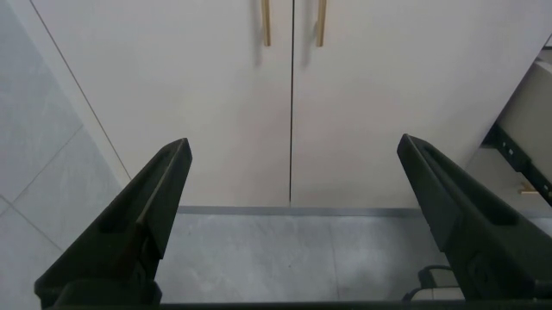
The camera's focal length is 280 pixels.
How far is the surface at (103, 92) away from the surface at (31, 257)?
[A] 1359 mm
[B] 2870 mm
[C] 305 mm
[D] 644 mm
C
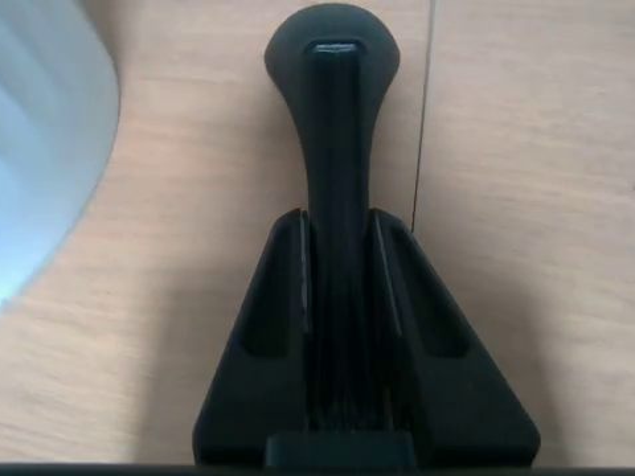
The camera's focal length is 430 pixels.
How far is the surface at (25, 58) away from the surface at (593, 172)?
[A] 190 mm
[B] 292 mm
A
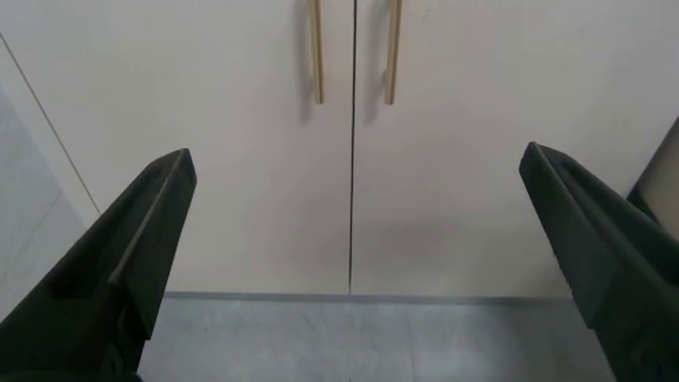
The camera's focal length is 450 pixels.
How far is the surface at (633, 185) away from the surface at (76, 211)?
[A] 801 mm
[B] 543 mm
A
